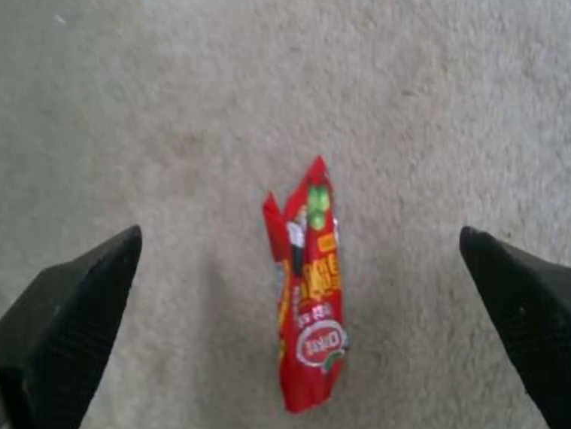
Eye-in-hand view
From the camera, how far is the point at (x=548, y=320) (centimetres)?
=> roughly 8.7 centimetres
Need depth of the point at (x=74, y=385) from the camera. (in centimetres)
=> roughly 8.2 centimetres
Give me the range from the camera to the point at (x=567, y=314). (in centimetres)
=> roughly 8.2 centimetres
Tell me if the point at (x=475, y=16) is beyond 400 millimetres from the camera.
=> no
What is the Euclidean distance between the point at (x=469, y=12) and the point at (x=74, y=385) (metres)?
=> roughly 0.185 metres
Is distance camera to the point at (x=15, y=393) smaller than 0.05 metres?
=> no
